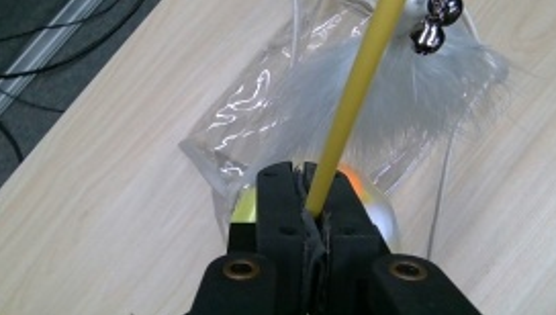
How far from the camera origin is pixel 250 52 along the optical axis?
1.618 feet

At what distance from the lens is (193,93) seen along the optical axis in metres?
0.489

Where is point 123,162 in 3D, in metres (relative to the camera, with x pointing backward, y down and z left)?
(-0.481, 0.006, 0.170)

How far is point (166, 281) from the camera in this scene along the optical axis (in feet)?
1.479

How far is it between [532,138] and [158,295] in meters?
0.408

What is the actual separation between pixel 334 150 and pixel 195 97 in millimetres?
413

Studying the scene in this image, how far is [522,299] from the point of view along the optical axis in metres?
0.417

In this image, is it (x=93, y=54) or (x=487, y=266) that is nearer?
(x=487, y=266)

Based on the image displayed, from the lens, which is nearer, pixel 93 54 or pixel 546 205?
pixel 546 205

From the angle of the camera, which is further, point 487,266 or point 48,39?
point 48,39

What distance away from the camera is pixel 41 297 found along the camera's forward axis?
460 mm

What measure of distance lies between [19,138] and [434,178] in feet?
3.739

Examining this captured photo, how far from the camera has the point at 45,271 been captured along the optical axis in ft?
1.527

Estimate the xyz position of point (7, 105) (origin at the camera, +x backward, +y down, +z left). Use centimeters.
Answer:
(-120.9, -14.5, 75.6)

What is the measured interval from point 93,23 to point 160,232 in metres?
0.968

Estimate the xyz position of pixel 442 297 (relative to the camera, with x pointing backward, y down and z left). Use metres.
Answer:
(-0.067, 0.021, -0.025)

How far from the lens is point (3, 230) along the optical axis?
479 mm

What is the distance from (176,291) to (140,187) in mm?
118

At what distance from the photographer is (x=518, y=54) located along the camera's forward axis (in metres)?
0.465

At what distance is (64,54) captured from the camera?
47.97 inches

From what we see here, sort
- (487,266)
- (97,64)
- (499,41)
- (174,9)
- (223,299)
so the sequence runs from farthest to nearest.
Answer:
1. (97,64)
2. (174,9)
3. (499,41)
4. (487,266)
5. (223,299)

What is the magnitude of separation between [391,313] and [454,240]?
0.402 meters

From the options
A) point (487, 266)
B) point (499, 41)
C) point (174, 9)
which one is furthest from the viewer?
point (174, 9)
